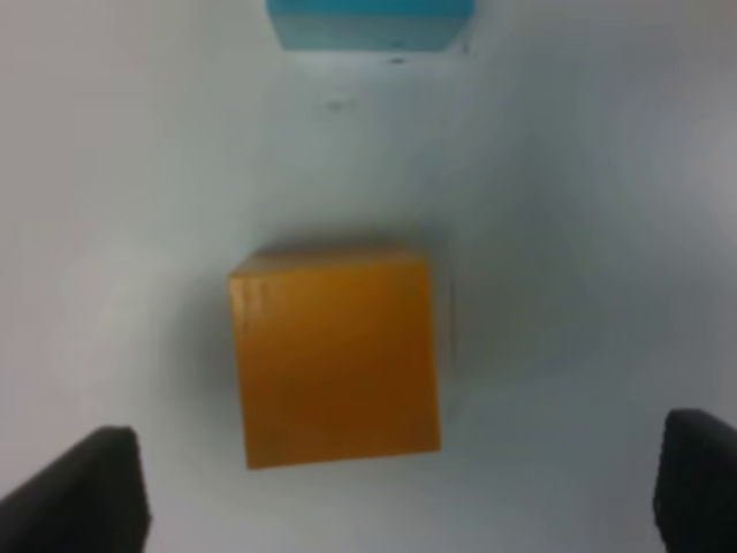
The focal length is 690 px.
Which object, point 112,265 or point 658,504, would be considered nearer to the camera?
point 658,504

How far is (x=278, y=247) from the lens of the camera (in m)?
0.171

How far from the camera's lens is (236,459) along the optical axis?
17.5 cm

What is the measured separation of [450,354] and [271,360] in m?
0.057

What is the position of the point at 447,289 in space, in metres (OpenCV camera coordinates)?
(0.020, 0.002, 0.173)

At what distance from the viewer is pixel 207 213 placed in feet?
0.558

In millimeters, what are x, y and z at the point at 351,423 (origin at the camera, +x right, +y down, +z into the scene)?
(-3, 28, 136)

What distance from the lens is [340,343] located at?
134mm

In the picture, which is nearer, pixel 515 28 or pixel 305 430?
pixel 305 430

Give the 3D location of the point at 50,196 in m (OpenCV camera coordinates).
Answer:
(-0.076, -0.020, 0.168)

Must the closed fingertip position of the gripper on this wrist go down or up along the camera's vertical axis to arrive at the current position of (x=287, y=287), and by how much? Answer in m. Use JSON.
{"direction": "up", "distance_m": 0.029}

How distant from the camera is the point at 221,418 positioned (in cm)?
17.4

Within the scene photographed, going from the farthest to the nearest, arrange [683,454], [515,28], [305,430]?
[515,28], [305,430], [683,454]

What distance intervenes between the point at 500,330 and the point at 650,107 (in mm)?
65

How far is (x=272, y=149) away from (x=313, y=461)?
0.076m

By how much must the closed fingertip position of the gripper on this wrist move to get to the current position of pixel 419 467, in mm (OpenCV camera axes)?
(9, 17, 57)

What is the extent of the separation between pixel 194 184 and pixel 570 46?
97 mm

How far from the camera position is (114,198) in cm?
16.9

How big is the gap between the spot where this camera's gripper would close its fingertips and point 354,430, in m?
0.018

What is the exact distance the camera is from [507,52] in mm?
170

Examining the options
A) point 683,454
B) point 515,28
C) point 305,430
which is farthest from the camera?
point 515,28

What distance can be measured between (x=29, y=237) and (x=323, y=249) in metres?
0.071

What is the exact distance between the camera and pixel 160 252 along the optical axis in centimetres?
17.0

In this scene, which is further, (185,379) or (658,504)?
(185,379)

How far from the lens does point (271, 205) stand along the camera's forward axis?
0.171 meters

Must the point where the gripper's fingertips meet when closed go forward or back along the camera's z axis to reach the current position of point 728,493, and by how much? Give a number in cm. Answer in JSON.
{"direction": "back", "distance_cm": 2.2}

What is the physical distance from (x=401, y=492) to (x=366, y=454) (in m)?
0.044
